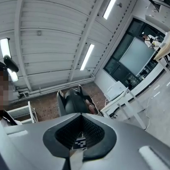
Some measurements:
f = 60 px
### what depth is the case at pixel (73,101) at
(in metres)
around 0.13m

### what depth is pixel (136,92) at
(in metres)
around 2.73m

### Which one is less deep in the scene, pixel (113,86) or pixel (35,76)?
pixel (113,86)

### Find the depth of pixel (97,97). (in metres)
around 3.68m

